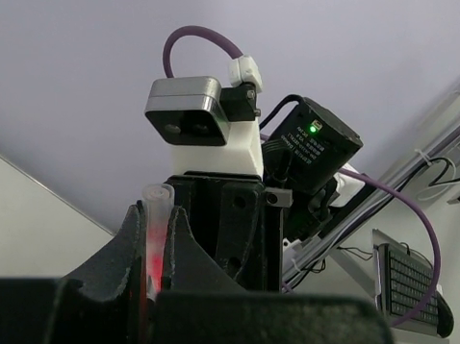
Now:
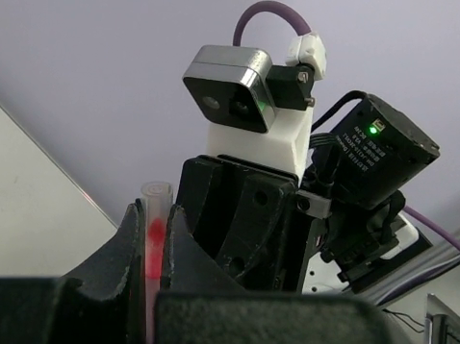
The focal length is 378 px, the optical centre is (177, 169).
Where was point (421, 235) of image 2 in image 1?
[365, 185]
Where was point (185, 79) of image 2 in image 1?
moved
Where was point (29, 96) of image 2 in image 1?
out of view
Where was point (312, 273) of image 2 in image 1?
hidden
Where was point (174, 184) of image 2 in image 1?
[139, 171]
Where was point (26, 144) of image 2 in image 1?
out of view
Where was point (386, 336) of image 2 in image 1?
on the gripper
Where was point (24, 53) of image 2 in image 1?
out of view
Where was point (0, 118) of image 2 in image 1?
out of view
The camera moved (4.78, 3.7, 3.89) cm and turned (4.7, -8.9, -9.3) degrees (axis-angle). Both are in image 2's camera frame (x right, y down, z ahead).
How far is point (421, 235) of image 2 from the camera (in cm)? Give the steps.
In image 1: (365, 185)
Lens distortion: small
Corrected for the turn = (365, 185) rotated by (-4.7, 8.9, 9.3) degrees = (439, 258)
Shift in y = 258 - 235 = 23 px
Pixels from centre = 258 - 169 = 89 px
Depth = (focal length * move down - pixels from centre * move ahead) / shift = (378 * 3.7 - 89 * 3.89) / 23 = (1398.6 - 346.21) / 23 = 1052.39 / 23 = 45.8 cm
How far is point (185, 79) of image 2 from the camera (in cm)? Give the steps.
In image 1: it moved, so can't triangulate
Depth by eye: about 19.9 cm
